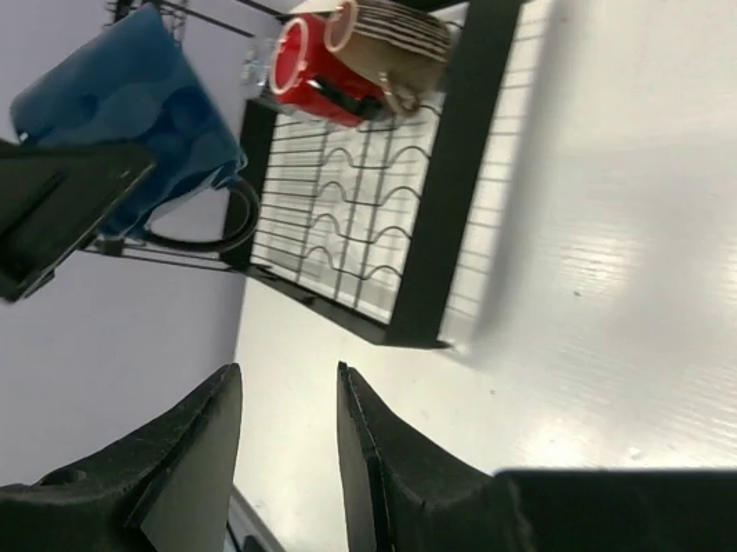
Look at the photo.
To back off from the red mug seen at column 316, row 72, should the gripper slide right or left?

left

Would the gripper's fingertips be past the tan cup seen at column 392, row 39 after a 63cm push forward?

yes

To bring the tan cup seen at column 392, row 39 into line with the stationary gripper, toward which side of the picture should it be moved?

left

